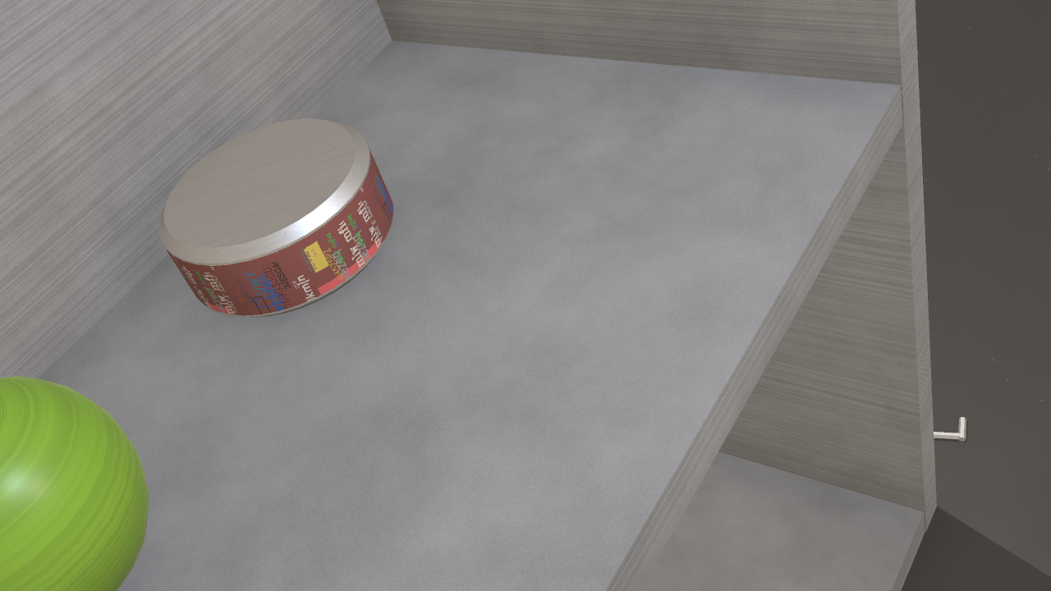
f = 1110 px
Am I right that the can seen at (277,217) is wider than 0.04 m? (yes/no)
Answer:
yes
